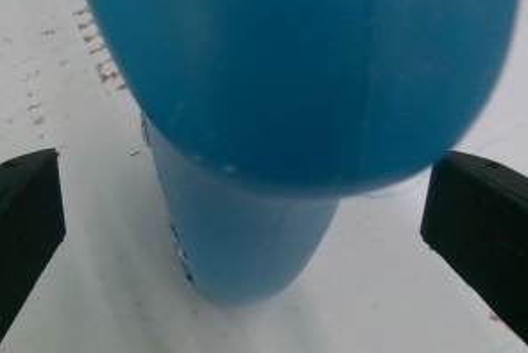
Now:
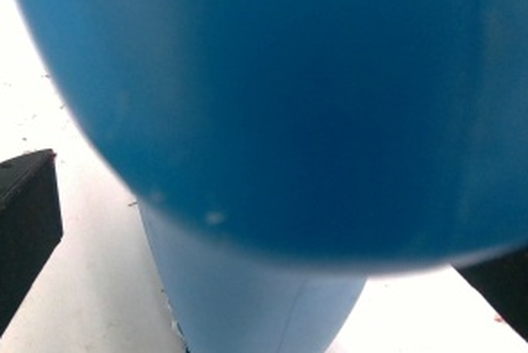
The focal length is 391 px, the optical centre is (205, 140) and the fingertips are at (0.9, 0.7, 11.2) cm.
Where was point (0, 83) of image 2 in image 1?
[2, 39]
